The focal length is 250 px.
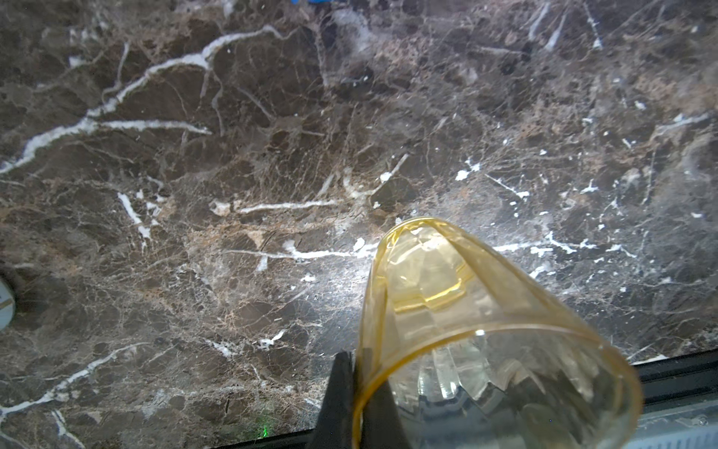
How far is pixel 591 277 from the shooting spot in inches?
9.26

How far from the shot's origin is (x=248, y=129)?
19.6 centimetres

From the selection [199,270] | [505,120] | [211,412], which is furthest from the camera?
[211,412]

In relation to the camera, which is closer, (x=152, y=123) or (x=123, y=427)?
(x=152, y=123)

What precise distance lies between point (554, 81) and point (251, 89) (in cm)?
23.1

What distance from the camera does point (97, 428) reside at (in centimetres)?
25.9

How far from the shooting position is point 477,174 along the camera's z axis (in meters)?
0.209

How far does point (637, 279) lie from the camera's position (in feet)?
0.777

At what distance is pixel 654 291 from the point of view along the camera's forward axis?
24.1 cm

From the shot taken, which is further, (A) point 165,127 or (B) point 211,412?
(B) point 211,412

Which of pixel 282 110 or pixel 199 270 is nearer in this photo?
pixel 282 110

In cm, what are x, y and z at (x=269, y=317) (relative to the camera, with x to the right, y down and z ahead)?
(-8.1, 8.1, 23.5)

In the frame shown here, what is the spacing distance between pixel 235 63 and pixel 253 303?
0.184 metres

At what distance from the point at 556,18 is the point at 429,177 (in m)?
0.137

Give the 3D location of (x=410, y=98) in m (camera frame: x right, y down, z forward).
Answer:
(0.042, -0.091, 0.194)

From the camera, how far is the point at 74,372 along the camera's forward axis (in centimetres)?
24.3

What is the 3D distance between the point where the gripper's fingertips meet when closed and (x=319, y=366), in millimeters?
179

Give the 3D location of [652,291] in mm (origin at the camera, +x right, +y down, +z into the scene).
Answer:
(284, 60, 241)

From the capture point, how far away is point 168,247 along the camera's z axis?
8.50 inches

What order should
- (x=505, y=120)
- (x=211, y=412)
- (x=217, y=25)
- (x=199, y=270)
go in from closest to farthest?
1. (x=217, y=25)
2. (x=505, y=120)
3. (x=199, y=270)
4. (x=211, y=412)

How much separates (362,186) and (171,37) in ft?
0.558

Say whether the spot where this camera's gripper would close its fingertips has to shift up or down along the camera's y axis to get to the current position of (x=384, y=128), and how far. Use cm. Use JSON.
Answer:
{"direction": "up", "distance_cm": 12.1}

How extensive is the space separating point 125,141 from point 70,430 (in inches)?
11.45

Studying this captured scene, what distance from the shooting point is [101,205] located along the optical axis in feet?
0.675

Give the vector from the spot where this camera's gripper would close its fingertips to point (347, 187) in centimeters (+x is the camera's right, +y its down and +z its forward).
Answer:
(-0.6, -7.9, 11.4)

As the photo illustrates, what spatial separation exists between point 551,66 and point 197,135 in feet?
0.905

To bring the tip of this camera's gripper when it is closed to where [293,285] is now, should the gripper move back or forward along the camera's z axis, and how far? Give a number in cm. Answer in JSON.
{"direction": "forward", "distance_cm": 13.4}
